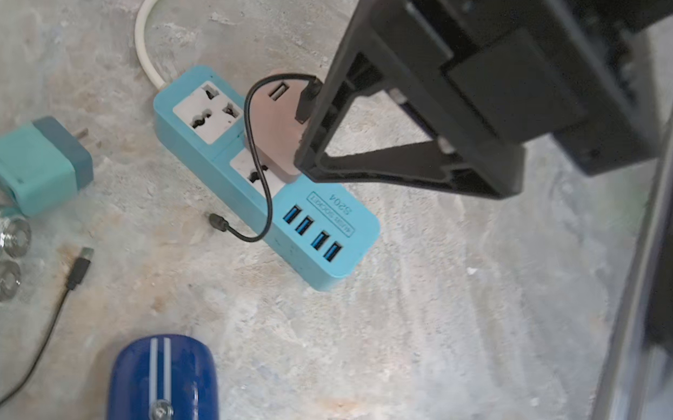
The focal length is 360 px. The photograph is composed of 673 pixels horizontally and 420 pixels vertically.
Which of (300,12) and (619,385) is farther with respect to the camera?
(300,12)

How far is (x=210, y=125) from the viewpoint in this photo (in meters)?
0.23

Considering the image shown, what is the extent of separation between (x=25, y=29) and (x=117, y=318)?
211 mm

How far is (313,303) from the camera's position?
227 millimetres

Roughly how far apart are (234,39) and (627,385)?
0.36 meters

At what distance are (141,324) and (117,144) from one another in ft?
0.37

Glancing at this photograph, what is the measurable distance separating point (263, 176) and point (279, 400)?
4.80 inches

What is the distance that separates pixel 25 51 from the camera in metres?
0.22

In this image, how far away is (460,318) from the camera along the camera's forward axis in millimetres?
260

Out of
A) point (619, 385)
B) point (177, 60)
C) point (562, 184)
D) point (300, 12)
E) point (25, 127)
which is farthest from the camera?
point (562, 184)

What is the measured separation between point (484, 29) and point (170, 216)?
18.9cm

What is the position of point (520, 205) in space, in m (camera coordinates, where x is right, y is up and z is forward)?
(0.134, 0.002, 0.319)

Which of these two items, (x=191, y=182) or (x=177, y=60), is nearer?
(x=191, y=182)

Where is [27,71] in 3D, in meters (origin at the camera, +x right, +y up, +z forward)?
(-0.211, 0.091, 0.213)

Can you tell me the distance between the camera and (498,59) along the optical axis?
8.6cm

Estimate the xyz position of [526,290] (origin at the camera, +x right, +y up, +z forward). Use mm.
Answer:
(127, -54, 290)

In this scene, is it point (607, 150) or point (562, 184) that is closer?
point (607, 150)

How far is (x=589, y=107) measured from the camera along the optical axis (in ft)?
0.30

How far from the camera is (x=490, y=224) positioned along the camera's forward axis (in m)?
0.30

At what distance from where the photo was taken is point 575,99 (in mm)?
90

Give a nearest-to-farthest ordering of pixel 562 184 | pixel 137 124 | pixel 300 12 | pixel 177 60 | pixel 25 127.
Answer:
pixel 25 127
pixel 137 124
pixel 177 60
pixel 300 12
pixel 562 184

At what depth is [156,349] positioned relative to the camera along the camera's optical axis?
16.9 cm

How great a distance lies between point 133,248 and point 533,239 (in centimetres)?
28.6
